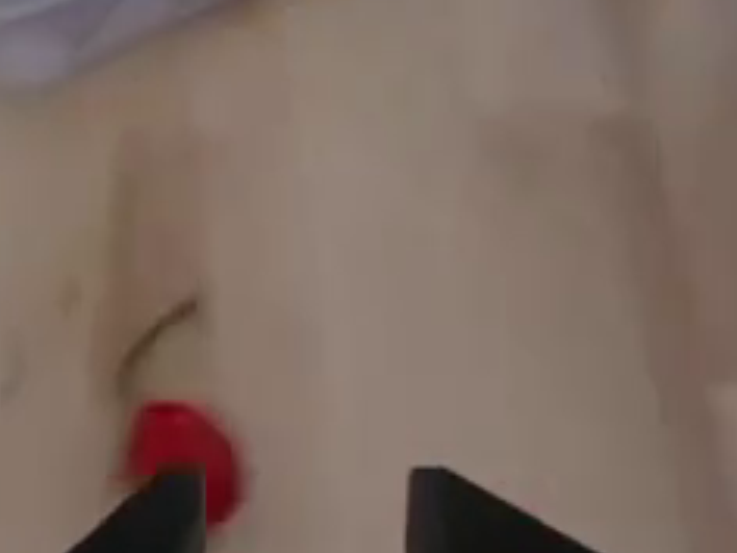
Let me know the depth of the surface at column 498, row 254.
0.254 m.

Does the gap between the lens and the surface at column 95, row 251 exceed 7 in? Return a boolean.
True

